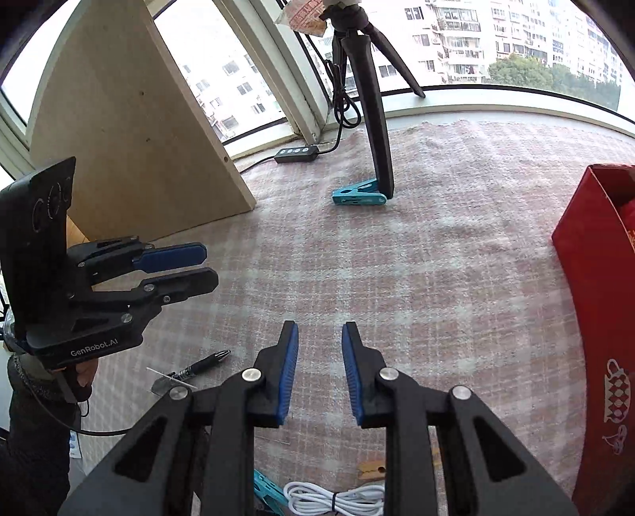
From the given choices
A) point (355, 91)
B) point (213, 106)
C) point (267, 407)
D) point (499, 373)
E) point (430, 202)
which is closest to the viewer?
point (267, 407)

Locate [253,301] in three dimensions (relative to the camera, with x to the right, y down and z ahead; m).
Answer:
(-0.063, 0.036, 0.230)

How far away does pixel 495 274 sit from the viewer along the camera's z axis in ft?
0.514

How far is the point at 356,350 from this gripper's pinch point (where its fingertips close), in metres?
0.035

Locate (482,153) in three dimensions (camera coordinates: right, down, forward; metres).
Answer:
(0.182, -0.124, 0.205)

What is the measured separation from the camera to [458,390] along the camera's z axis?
6.6 cm

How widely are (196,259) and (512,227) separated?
0.889ft

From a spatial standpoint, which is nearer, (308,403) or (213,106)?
(308,403)

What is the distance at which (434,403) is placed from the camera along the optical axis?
0.066 metres

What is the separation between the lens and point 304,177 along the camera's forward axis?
28.9cm

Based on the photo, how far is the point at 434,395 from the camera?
70 millimetres

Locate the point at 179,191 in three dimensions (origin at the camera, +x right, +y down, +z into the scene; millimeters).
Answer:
(-189, -98, 282)

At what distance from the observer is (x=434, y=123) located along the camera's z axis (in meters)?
0.255

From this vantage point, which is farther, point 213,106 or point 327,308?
point 213,106

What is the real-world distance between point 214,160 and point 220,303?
159 millimetres

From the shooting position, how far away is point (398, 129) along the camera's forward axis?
0.891 feet

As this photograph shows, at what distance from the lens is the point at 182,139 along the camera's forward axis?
218mm

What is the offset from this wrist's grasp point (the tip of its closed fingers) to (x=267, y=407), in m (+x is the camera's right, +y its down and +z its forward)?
(-0.017, 0.009, -0.062)

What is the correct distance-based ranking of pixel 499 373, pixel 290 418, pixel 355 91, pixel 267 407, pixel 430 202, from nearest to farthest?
pixel 267 407 → pixel 499 373 → pixel 290 418 → pixel 430 202 → pixel 355 91

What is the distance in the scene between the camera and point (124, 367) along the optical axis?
0.269 m

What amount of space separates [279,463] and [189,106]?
1.125 ft

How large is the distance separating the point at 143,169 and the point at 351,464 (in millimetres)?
401

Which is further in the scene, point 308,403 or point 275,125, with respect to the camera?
point 275,125

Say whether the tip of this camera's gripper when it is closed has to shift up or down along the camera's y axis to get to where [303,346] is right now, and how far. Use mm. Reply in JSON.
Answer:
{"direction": "down", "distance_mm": 30}

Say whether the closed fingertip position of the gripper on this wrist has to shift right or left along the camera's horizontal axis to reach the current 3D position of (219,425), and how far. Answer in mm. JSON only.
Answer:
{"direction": "left", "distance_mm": 29}

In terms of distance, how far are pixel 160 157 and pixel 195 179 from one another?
0.195 ft
